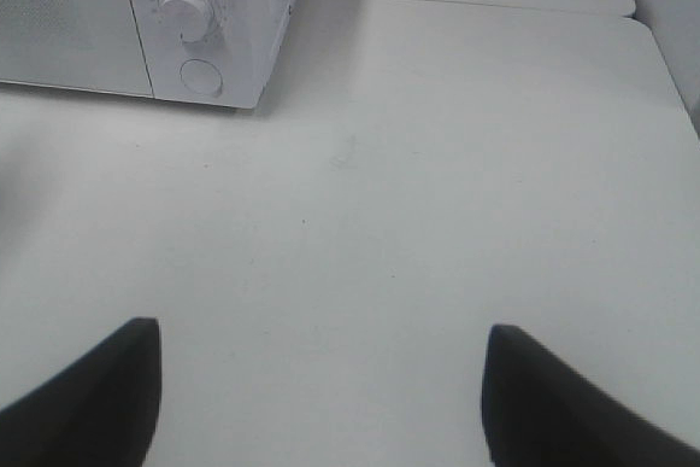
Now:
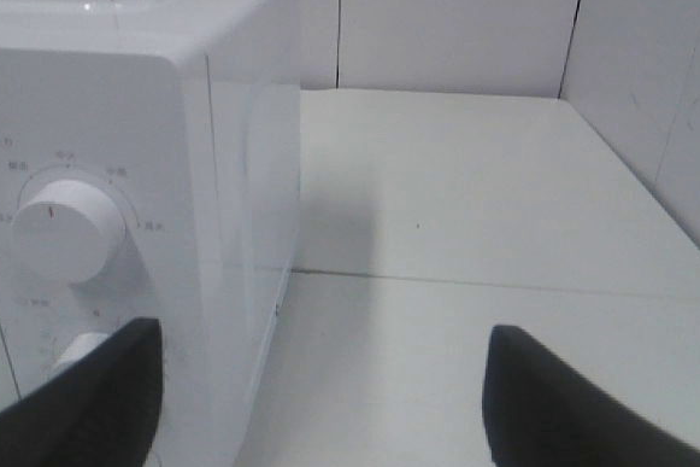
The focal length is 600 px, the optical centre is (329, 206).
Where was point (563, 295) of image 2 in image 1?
[504, 11]
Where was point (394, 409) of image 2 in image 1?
[367, 74]
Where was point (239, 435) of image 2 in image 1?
[266, 75]
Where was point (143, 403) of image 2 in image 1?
on the gripper
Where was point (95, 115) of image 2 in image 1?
out of view
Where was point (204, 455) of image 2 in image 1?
[247, 74]
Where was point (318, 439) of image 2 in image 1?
[316, 87]
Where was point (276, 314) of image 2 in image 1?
[289, 13]
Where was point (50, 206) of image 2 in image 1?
out of view
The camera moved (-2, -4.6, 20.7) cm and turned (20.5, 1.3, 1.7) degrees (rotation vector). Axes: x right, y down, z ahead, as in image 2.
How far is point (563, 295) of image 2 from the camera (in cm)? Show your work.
In image 1: (504, 11)
Lens distortion: small
Corrected for the turn = (504, 11) rotated by (-20.5, -1.3, -1.7) degrees = (479, 228)
Shift in x = 479 - 563 = -84 px
Pixels from centre = 479 - 329 = 150 px
Depth = (focal length * move right - pixels from centre * move ahead) / shift = (600 * (-2) - 150 * 20.7) / (-84) = (-1200 - 3105) / (-84) = -4305 / (-84) = 51.2 cm
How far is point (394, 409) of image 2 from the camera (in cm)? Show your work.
In image 1: (367, 74)
Lens distortion: small
Corrected for the turn = (367, 74) rotated by (-20.5, -1.3, -1.7) degrees = (352, 290)
Shift in y = 290 - 409 = -119 px
Pixels from centre = 290 - 206 = 84 px
Depth = (focal length * move down - pixels from centre * move ahead) / shift = (600 * (-4.6) - 84 * 20.7) / (-119) = (-2760 - 1738.8) / (-119) = -4498.8 / (-119) = 37.8 cm
